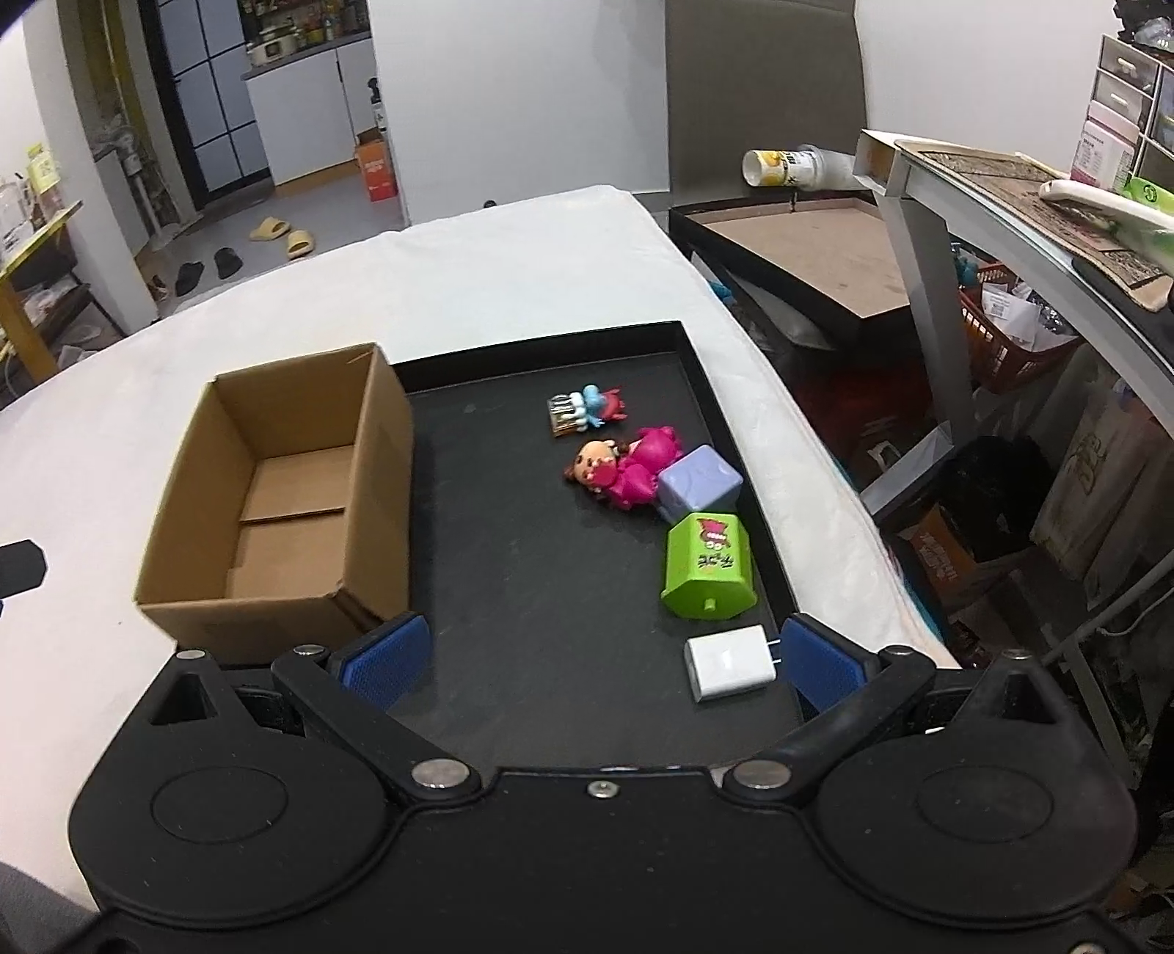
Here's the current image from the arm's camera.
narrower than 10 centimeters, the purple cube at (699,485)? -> Yep.
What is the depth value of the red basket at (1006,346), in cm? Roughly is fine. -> Approximately 42 centimeters.
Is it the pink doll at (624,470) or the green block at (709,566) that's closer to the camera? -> The green block.
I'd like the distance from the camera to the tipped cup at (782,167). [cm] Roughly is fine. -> Approximately 72 centimeters.
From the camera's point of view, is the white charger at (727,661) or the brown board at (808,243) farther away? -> The brown board.
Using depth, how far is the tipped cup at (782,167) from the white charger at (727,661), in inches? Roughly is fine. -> Approximately 30 inches.
